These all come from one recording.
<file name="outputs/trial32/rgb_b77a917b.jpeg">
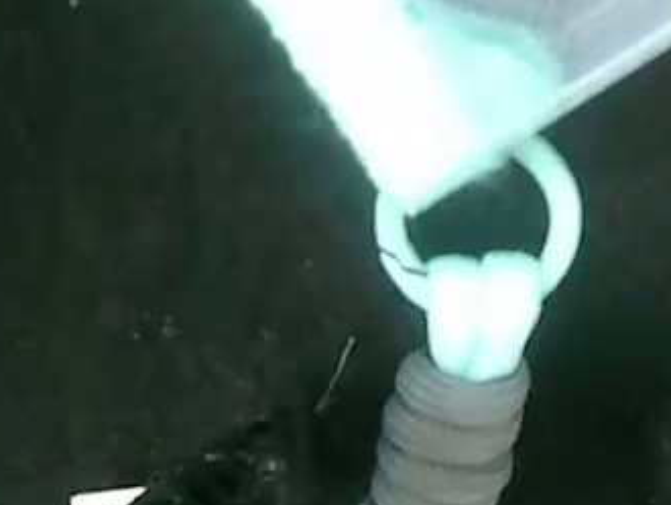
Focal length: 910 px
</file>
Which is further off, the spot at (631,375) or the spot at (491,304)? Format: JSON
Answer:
{"result": "spot at (631,375)"}
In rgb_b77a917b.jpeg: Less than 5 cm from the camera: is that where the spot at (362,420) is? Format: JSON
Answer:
{"result": false}
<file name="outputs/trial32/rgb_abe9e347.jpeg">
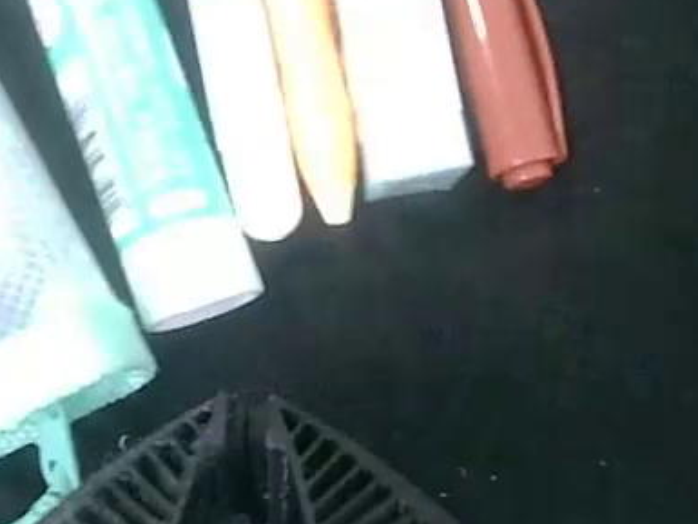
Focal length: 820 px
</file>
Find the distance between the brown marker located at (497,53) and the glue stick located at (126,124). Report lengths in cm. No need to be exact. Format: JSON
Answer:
{"result_cm": 7}
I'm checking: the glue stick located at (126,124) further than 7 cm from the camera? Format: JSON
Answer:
{"result": true}
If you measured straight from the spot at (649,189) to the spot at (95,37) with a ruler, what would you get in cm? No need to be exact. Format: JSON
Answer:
{"result_cm": 11}
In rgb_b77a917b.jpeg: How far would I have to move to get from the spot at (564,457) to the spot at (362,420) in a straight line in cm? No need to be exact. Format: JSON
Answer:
{"result_cm": 3}
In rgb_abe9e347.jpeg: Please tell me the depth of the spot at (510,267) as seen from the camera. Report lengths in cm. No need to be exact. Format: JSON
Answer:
{"result_cm": 17}
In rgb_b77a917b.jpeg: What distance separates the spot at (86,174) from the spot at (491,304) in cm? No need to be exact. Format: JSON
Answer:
{"result_cm": 6}
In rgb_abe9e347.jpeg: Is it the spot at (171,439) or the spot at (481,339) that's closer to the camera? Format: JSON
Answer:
{"result": "spot at (171,439)"}
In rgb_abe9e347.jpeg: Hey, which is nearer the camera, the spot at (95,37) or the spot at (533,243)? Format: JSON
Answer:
{"result": "spot at (95,37)"}
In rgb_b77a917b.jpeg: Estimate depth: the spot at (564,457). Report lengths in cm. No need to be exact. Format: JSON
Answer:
{"result_cm": 13}
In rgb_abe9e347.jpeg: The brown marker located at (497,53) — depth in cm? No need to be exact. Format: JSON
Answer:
{"result_cm": 16}
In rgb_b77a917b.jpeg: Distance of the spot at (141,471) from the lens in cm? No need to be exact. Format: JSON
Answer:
{"result_cm": 14}
